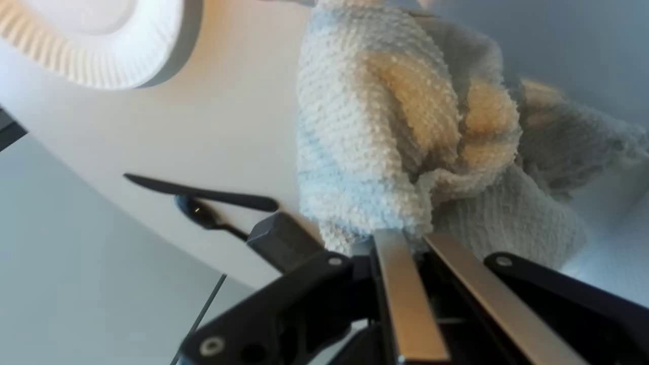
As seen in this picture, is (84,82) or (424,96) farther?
(84,82)

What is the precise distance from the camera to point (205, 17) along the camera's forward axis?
261 millimetres

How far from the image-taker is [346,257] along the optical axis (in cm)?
12.1

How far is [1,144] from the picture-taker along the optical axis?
126.0 cm

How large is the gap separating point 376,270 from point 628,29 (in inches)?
7.55

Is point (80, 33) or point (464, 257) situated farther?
point (80, 33)

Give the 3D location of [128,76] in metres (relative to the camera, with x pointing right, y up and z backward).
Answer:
(-0.158, 0.086, -0.297)

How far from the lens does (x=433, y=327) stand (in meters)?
0.081

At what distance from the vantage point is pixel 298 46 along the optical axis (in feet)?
0.832

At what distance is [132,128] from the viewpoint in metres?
0.368

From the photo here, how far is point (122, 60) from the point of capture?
296 mm

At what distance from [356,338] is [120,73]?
11.84 inches

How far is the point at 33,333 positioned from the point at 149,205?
0.550 metres

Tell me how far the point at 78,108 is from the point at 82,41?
0.092 meters

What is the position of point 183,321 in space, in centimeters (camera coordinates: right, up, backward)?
(-28.9, -27.8, -75.6)

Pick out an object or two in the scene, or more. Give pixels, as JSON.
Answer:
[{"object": "towel", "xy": [365, 126]}]

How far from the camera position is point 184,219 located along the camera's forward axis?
45.4cm

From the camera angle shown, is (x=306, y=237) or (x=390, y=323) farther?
(x=306, y=237)
